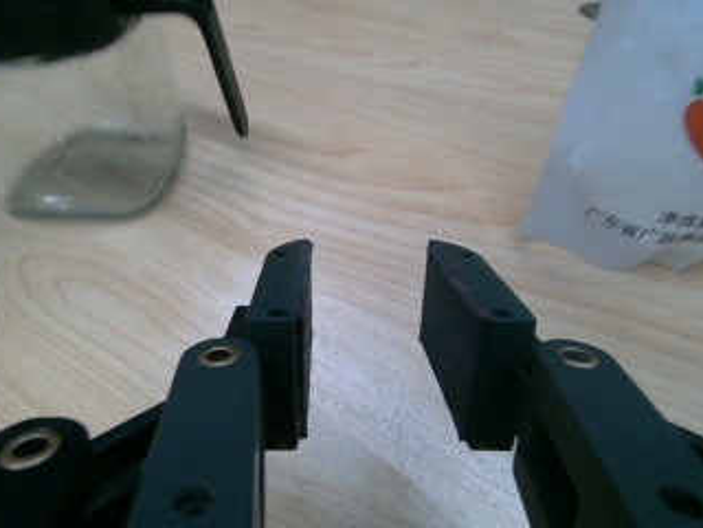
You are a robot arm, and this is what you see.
distance from the pouch at [688, 141] to point [110, 177] (millimetres): 197
distance from camera to the pouch at [688, 141] (millimetres): 135
distance from camera to point [163, 315] (millimetres): 157
distance between point [464, 150] and point [653, 326] (millimetres): 110
point [277, 335] distance from viewpoint (millimetres): 73
camera depth of point [644, 271] (millimetres): 177
point [653, 326] depth (millimetres): 160
